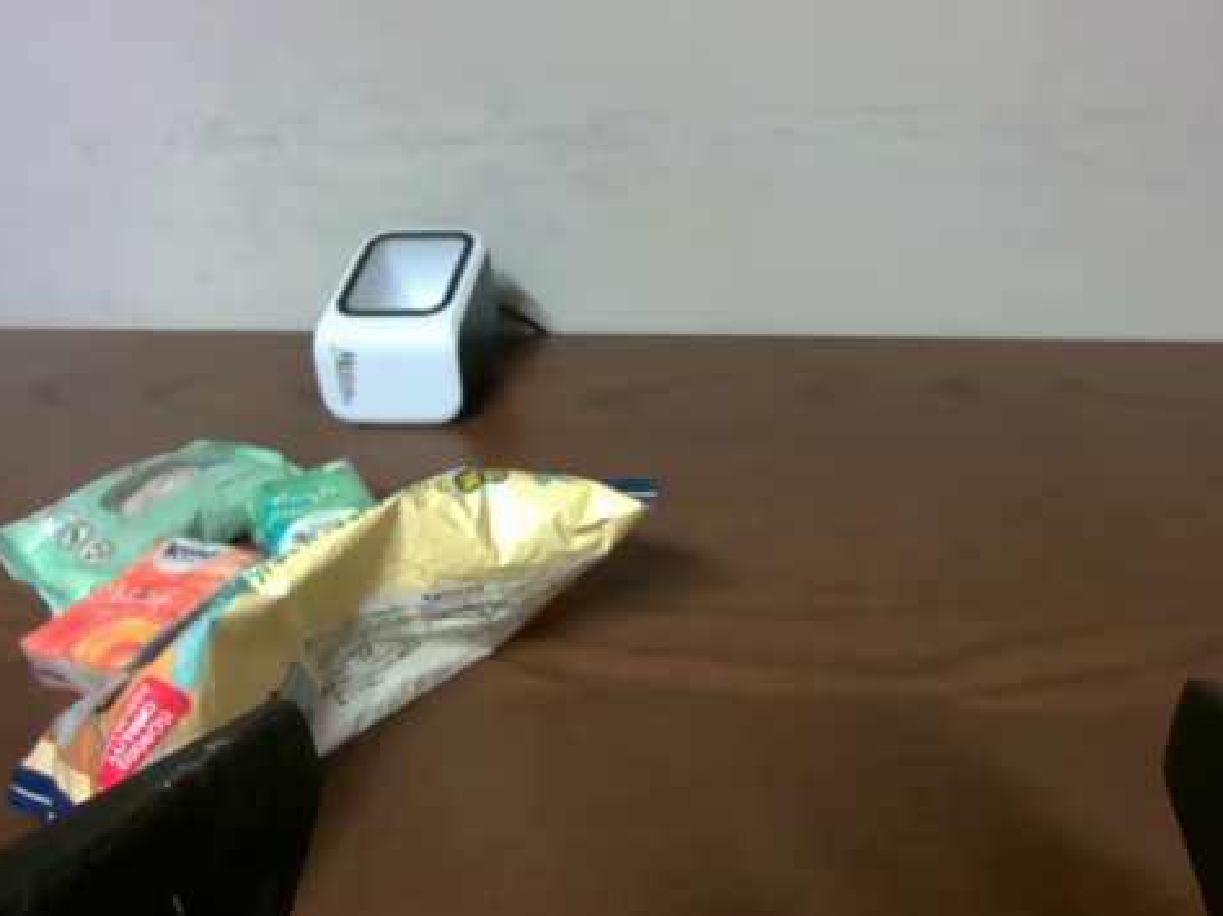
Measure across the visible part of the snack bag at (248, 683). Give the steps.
True span ≈ 21.0 cm
Edges: (37, 812), (585, 479)
Apparent span = √((585 - 37)² + (812 - 479)²) = 641 px
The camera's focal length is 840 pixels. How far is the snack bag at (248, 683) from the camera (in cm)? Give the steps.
Distance = focal length × true span / apparent span = 840 × 21.0 / 641 = 27.5 cm
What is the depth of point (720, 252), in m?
0.587
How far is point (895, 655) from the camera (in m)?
0.334
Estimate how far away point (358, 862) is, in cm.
26.5
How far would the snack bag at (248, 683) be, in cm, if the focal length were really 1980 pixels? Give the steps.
Distance = focal length × true span / apparent span = 1980 × 21.0 / 641 = 64.9 cm
